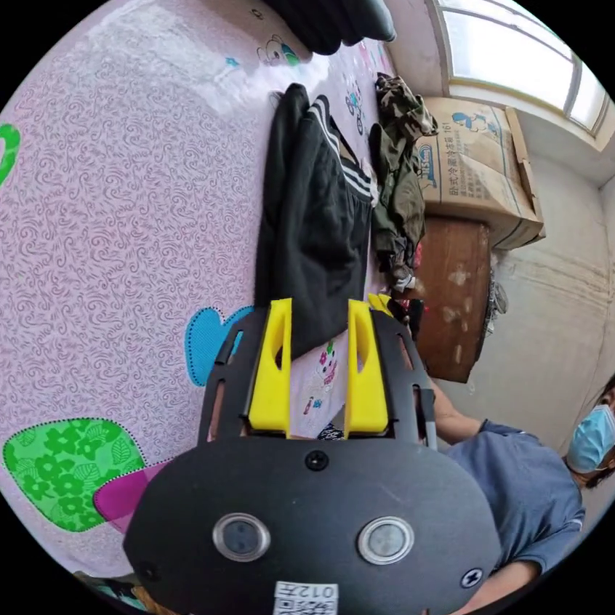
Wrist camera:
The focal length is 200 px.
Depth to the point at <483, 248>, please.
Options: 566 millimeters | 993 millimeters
993 millimeters
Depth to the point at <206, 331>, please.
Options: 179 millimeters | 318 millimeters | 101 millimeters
179 millimeters
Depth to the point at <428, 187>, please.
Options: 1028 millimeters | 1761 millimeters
1028 millimeters
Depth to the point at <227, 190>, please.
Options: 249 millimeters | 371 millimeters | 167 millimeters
167 millimeters
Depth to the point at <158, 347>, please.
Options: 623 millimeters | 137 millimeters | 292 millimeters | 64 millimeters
137 millimeters
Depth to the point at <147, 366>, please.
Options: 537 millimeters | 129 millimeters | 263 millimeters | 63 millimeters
129 millimeters
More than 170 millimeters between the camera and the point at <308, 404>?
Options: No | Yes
Yes
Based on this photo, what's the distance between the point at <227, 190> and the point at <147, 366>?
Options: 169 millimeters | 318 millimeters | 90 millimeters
169 millimeters
